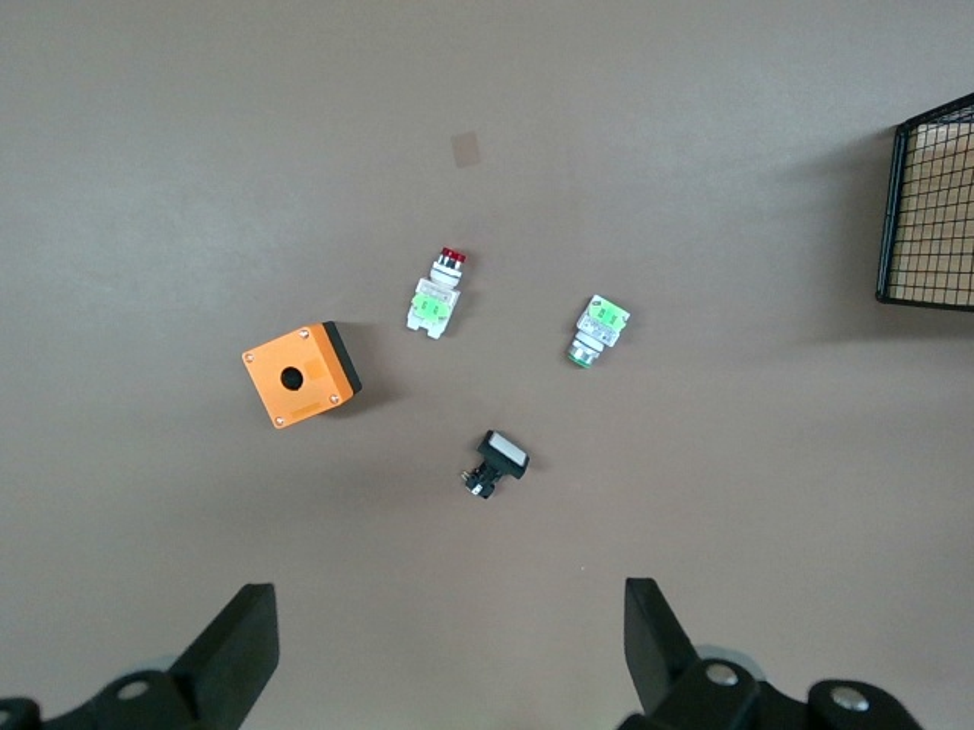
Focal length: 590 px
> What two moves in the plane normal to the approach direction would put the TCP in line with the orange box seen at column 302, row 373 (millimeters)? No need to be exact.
161 mm to the left, 28 mm up.
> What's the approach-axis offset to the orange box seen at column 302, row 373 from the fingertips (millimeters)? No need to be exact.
~370 mm.
